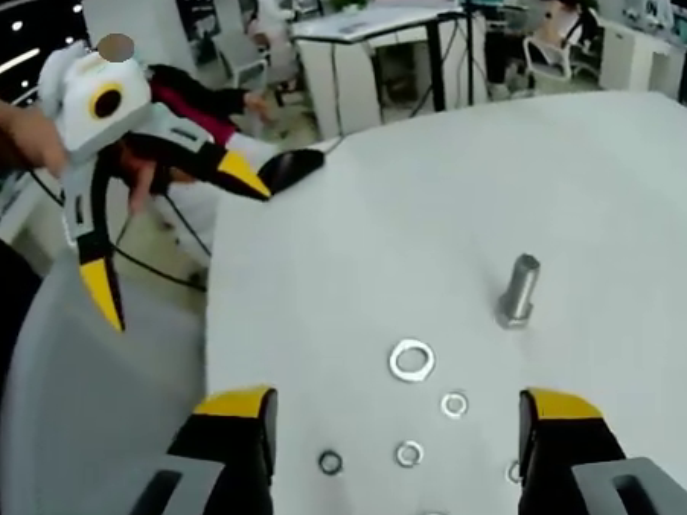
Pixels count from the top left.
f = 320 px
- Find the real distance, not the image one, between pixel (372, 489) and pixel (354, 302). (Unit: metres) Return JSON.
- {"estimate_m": 0.158}
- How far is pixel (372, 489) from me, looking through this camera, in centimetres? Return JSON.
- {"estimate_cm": 17.4}
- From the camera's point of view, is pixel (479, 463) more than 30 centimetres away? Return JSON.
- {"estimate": false}
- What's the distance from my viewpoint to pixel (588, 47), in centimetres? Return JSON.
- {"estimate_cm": 194.7}
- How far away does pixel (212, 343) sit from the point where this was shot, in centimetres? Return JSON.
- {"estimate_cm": 28.6}
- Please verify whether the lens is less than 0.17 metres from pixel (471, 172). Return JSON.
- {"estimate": false}
